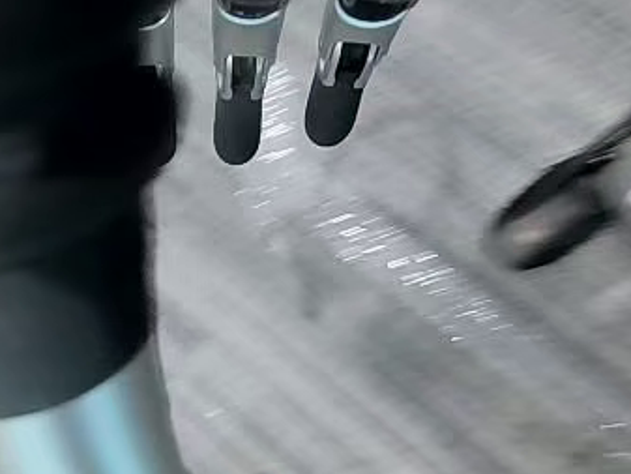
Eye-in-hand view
What's the camera's distance to the point at (x=557, y=6), in cm? Answer in a sentence.
In this image, the depth of the point at (x=557, y=6) is roughly 60.1 cm.
How far from the camera would you say the point at (x=491, y=218) is, in cm? Answer in a sentence.
In this image, the depth of the point at (x=491, y=218) is roughly 60.4 cm.
What is the distance between the camera and the point at (x=521, y=57), in cm? Answer in a sentence.
The z-distance from the camera to the point at (x=521, y=57) is 60.4 cm.
So is the point at (x=416, y=454) further from the camera than 36 cm, would you say? Answer yes or no.
Yes
What's the camera depth reading for the point at (x=525, y=424), in cm? Answer in a sentence.
Measured from the camera, the point at (x=525, y=424) is 59.7 cm away.
